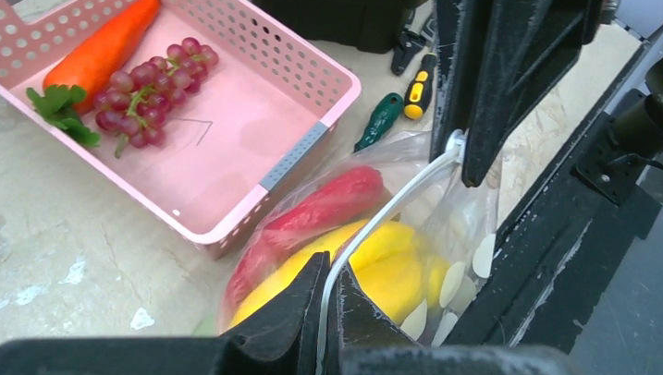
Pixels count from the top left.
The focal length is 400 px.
sensor-to-point at <509, 17> distance ... 134 millimetres.
the point at <330, 286> depth ... 110 millimetres.
the point at <619, 249> z distance from camera ... 427 millimetres.
farther from camera (the point at <628, 356> vs the point at <151, 12>) ... The point at <151, 12>.
the point at <192, 103> distance to camera ... 430 millimetres.
distance between the point at <330, 286> and the point at <628, 356> ... 422 millimetres.
